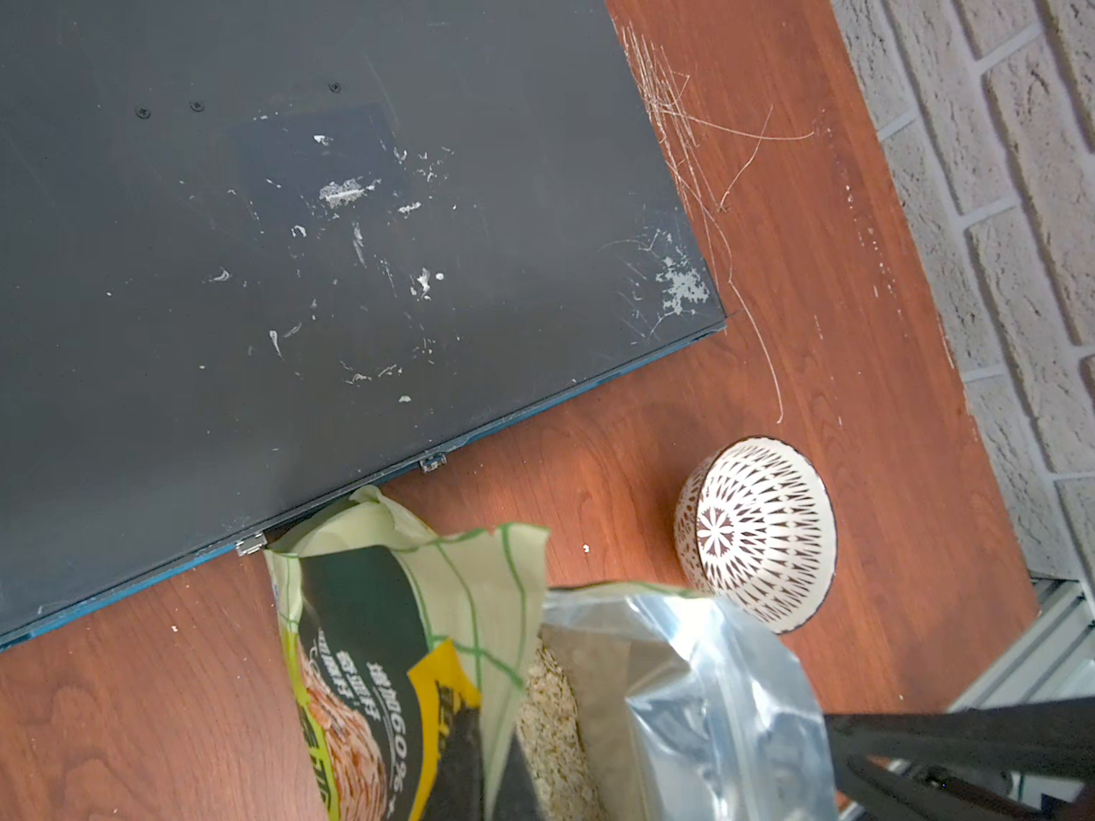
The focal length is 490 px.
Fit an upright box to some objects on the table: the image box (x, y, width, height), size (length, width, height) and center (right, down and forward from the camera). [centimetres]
- white patterned bowl: [674, 437, 163, 196]; [11.0, 10.2, 5.0]; [13.2, 8.0, 34.9] cm

